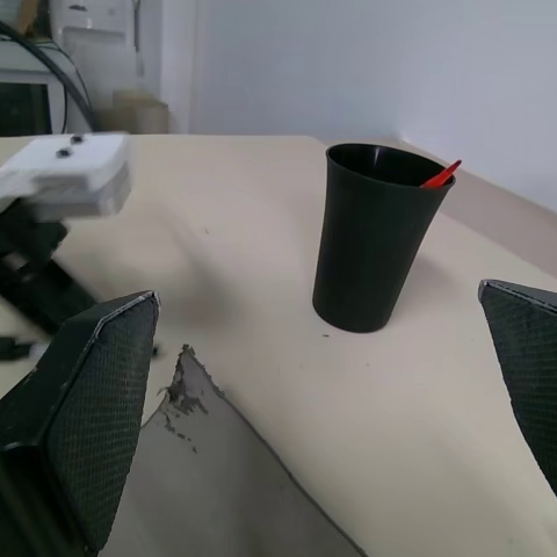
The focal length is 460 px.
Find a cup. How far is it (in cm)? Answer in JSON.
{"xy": [378, 214], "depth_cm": 26.7}
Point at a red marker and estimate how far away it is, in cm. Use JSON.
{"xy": [438, 180], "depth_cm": 26.8}
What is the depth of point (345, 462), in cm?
23.3
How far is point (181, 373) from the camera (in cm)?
26.4
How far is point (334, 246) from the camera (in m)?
0.30
